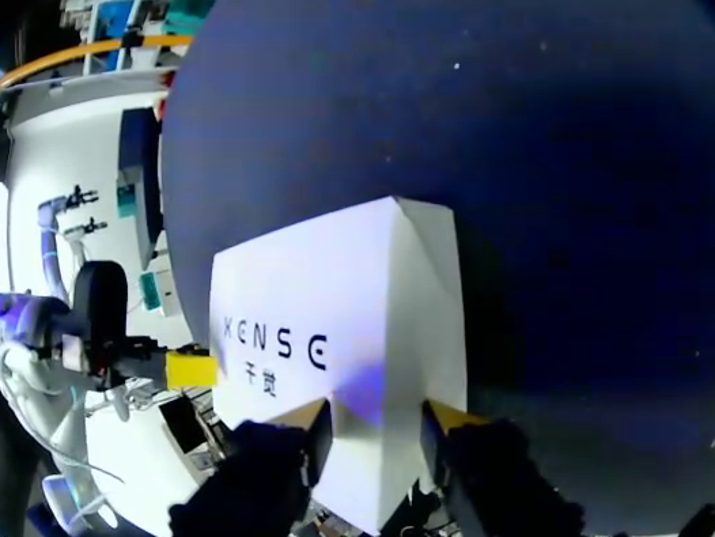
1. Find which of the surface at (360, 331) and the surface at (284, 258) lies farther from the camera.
The surface at (284, 258)
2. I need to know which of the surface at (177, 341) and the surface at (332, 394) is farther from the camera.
The surface at (177, 341)
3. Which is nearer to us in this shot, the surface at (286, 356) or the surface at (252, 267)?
The surface at (286, 356)
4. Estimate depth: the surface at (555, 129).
Around 8.3 centimeters
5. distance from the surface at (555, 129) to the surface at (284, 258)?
Around 13.3 centimeters
